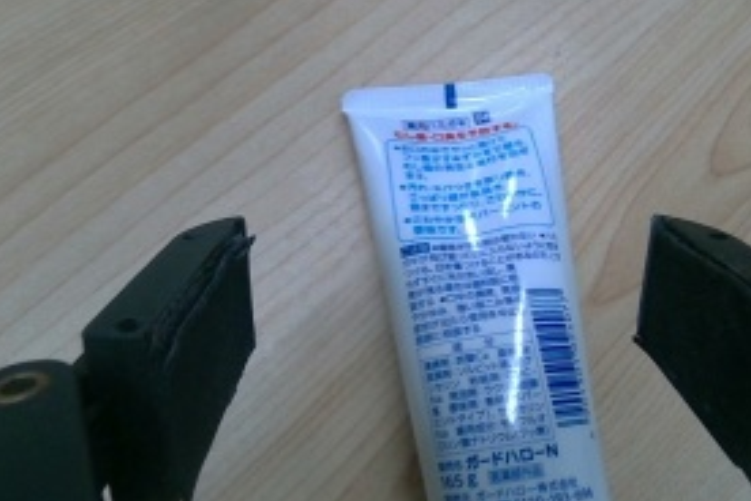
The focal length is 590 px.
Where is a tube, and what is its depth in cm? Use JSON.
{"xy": [477, 303], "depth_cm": 13.9}
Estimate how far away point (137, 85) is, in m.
0.174
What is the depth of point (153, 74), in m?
0.175
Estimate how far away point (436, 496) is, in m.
0.131
